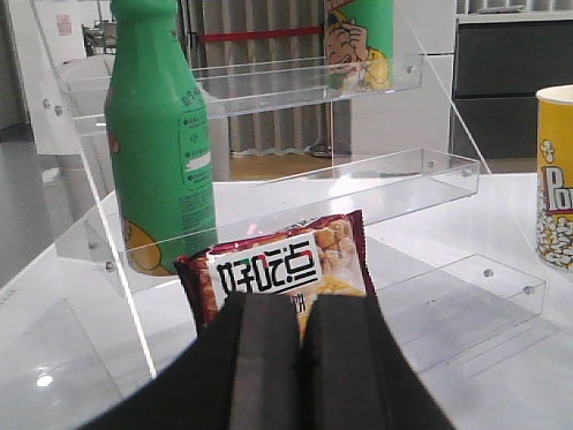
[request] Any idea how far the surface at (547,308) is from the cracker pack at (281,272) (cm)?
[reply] around 28.7 cm
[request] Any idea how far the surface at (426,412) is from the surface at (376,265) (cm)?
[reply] around 54.8 cm
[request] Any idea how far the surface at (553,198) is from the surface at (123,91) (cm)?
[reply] around 43.4 cm
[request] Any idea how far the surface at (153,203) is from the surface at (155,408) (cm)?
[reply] around 30.6 cm
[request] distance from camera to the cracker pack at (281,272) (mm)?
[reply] around 372 mm
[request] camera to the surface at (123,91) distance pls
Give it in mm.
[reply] around 351 mm
